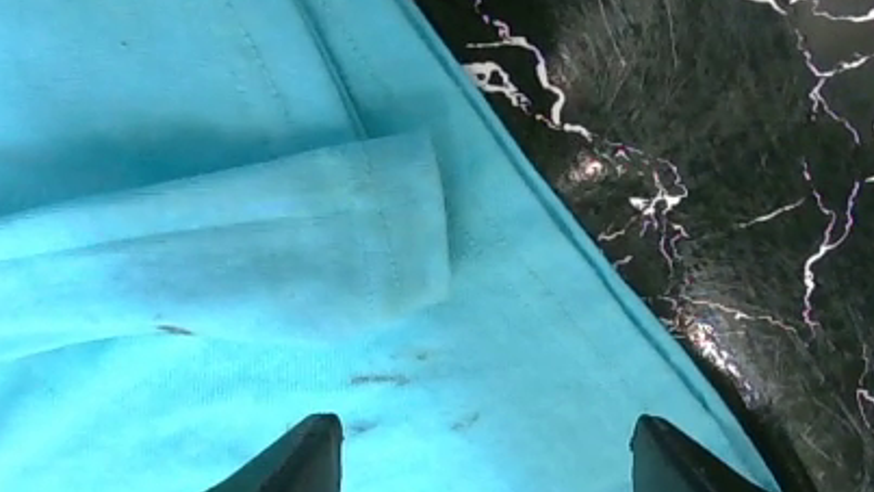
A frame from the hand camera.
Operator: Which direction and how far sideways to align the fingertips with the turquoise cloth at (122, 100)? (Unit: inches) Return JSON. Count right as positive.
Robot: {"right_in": -2.9}
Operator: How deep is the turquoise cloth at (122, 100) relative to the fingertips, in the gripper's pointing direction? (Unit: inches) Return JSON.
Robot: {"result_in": 2.5}
